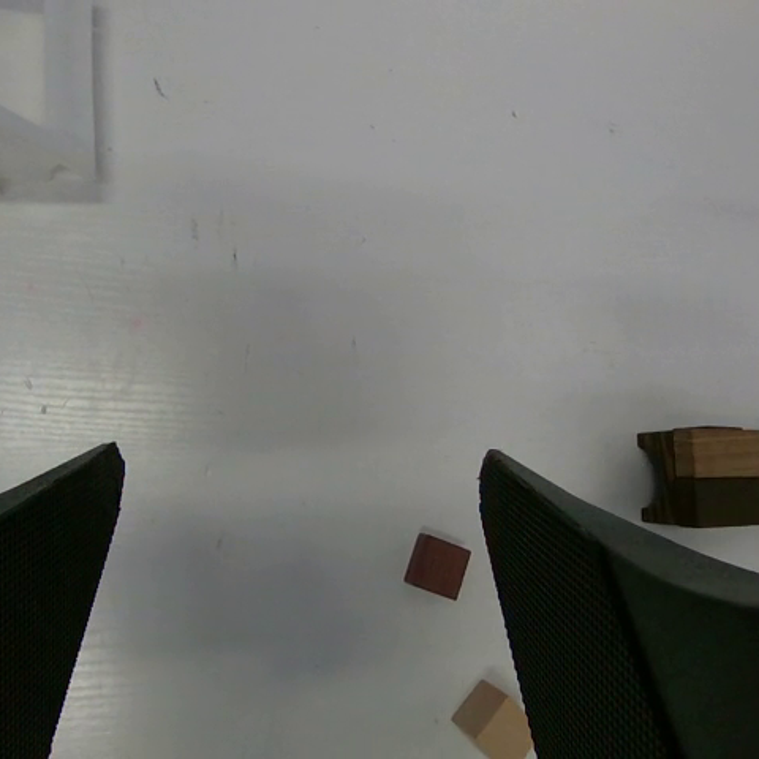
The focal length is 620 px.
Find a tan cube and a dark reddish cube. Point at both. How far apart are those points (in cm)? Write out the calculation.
Tan cube: at (487, 718), depth ≈ 33.4 cm
Dark reddish cube: at (438, 562), depth ≈ 35.1 cm
Gap across the image ≈ 8.4 cm
Depth gap = 35.1 - 33.4 = 1.7 cm
Total distance = sqrt(gap across the image^2 + depth gap^2) = sqrt(8.4^2 + 1.7^2) = 8.6 cm
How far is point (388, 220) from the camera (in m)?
0.387
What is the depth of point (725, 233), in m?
0.461
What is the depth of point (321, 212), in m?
0.376
